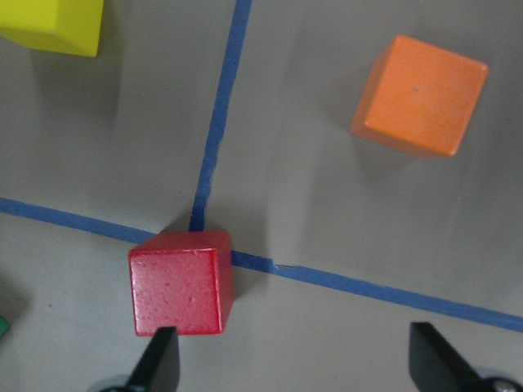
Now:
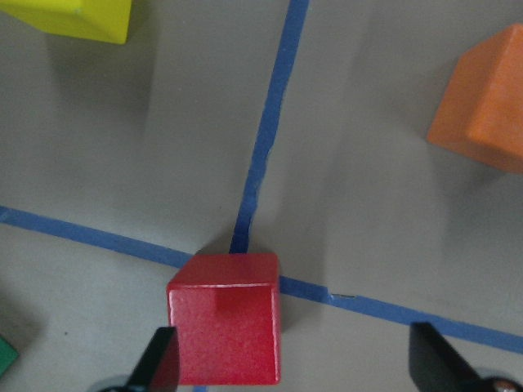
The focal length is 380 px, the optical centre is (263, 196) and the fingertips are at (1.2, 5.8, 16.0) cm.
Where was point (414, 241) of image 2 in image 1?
[343, 218]
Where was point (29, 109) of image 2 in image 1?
[16, 114]
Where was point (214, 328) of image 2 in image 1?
[167, 288]
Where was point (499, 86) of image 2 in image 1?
[388, 84]
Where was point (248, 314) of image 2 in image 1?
[196, 274]
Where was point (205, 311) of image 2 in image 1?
[160, 274]
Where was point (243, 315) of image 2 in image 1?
[192, 275]
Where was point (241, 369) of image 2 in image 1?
[190, 321]
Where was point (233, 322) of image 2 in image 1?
[183, 282]
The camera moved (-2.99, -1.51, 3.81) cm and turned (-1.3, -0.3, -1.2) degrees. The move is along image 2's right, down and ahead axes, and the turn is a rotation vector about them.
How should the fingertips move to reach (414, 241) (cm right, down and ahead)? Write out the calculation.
Match in image 1: (343, 218)
Lens distortion: small
Without the rotation = (343, 218) rotated by (1.3, 0.3, 1.2) degrees = (345, 211)
Shift in x = 345 − 414 = -69 px
Pixels from centre = 345 − 263 = 82 px
Depth = (focal length × move right − pixels from centre × move ahead) ÷ shift = (380 × (-2.99) − 82 × 3.81) ÷ (-69) = (-1136.2 − 312.42) ÷ (-69) = -1448.62 ÷ (-69) = 21.0 cm
Right of the camera = (x − centre x) × depth ÷ focal length = (414 − 263) × 21.0 ÷ 380 = 8.3 cm
Down from the camera = (y − centre y) × depth ÷ focal length = (241 − 196) × 21.0 ÷ 380 = 2.5 cm
Offset = (right, down, depth) − fingertips = (8.3, 2.5, 21.0) − (1.2, 5.8, 16.0) = (7.1, -3.3, 5.0) cm
Between the fingers? no
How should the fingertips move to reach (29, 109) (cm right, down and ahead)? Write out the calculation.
Match in image 1: (16, 114)
Lens distortion: small
Without the rotation = (16, 114) rotated by (1.3, 0.3, 1.2) degrees = (19, 100)
Shift in x = 19 − 29 = -10 px
Pixels from centre = 19 − 263 = -244 px
Depth = (focal length × move right − pixels from centre × move ahead) ÷ shift = (380 × (-2.99) − (-244) × 3.81) ÷ (-10) = (-1136.2 − (-929.64)) ÷ (-10) = -206.56 ÷ (-10) = 20.7 cm
Right of the camera = (x − centre x) × depth ÷ focal length = (29 − 263) × 20.7 ÷ 380 = -12.7 cm
Down from the camera = (y − centre y) × depth ÷ focal length = (109 − 196) × 20.7 ÷ 380 = -4.7 cm
Offset = (right, down, depth) − fingertips = (-12.7, -4.7, 20.7) − (1.2, 5.8, 16.0) = (-13.9, -10.5, 4.7) cm
Between the fingers? no
